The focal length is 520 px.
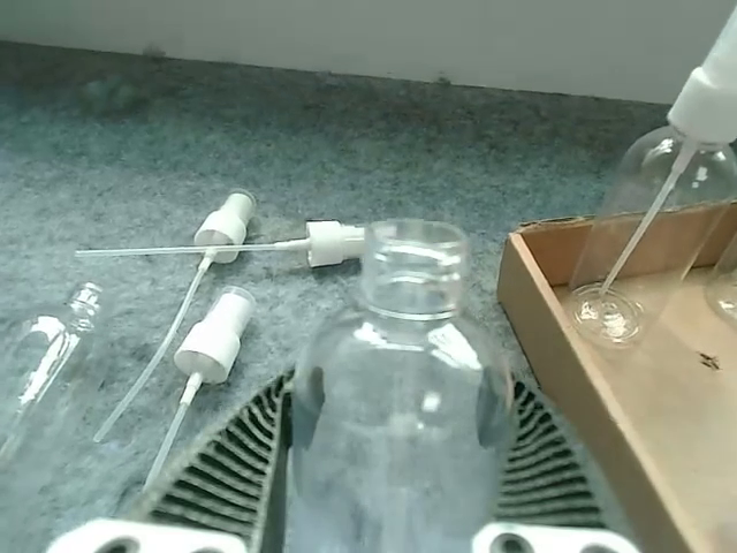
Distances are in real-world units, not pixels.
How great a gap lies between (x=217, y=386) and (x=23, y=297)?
117 millimetres

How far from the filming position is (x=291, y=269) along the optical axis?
0.909 feet

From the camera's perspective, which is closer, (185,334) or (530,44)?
(185,334)

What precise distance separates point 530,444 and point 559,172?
28.0 centimetres

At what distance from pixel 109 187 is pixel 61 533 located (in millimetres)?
210

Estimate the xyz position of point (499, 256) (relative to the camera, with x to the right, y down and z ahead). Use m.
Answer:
(0.065, -0.012, 0.287)

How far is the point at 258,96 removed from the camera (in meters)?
0.403

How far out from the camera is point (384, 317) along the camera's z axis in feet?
0.343

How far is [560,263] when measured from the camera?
0.258 metres

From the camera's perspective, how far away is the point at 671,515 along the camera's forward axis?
0.489 feet

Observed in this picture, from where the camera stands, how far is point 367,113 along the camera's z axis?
1.271 feet

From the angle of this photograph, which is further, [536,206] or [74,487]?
[536,206]

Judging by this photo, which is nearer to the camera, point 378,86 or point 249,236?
point 249,236

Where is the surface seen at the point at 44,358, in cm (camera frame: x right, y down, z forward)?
(-12.9, 3.1, 19.9)

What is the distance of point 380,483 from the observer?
0.329 ft

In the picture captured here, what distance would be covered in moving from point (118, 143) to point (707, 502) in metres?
0.387

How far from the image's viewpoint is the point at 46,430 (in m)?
0.210
